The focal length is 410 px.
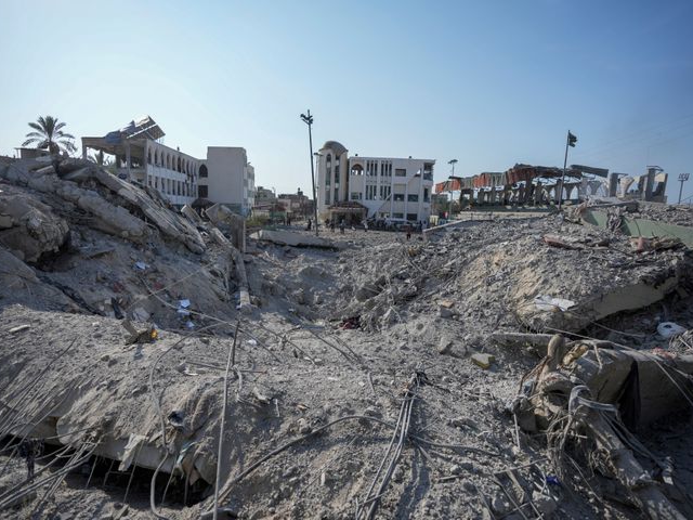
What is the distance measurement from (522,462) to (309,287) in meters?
9.96

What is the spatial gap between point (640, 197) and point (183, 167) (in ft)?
97.5

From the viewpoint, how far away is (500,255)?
9.16 m

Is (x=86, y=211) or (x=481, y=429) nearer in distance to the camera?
(x=481, y=429)

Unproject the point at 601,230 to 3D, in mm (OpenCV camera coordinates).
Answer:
(6256, -732, 10462)

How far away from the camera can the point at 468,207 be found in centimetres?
2693

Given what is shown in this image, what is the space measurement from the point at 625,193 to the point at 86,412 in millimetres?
22902

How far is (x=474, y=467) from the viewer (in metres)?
3.14

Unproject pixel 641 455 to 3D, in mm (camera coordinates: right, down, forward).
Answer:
(2466, 1637, 3576)

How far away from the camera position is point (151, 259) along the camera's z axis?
9811mm

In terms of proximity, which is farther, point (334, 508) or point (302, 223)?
point (302, 223)

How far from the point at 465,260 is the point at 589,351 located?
230 inches

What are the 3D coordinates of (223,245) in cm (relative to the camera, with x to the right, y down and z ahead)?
(-422, -50, 1405)

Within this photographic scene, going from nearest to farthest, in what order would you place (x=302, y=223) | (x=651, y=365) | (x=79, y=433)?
(x=79, y=433)
(x=651, y=365)
(x=302, y=223)

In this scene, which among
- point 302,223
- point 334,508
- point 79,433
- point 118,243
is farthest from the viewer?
point 302,223

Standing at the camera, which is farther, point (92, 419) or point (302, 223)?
point (302, 223)

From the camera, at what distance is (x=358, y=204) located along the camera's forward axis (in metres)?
37.4

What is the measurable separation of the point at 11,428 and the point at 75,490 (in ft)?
3.37

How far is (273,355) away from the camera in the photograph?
16.8 ft

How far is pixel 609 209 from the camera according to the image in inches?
478

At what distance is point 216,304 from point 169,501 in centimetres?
664

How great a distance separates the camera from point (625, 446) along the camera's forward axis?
3.44m

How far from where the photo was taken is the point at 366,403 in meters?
3.69
